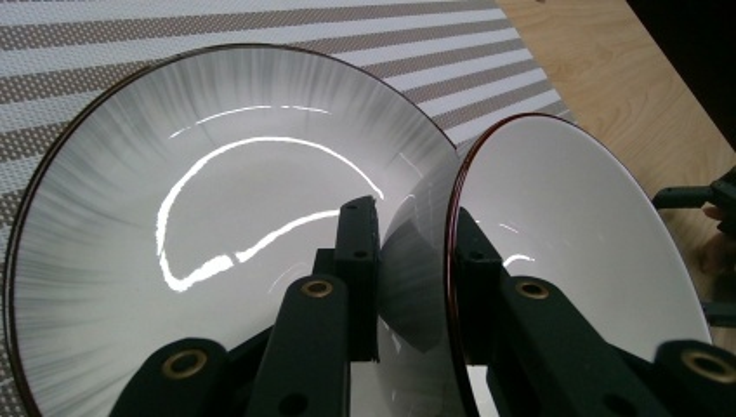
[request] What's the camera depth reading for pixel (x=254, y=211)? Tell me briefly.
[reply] Roughly 0.159 m.
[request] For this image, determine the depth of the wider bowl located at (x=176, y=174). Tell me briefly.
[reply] About 0.145 m from the camera.
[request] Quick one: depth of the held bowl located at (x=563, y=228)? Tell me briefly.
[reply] Close to 0.169 m.
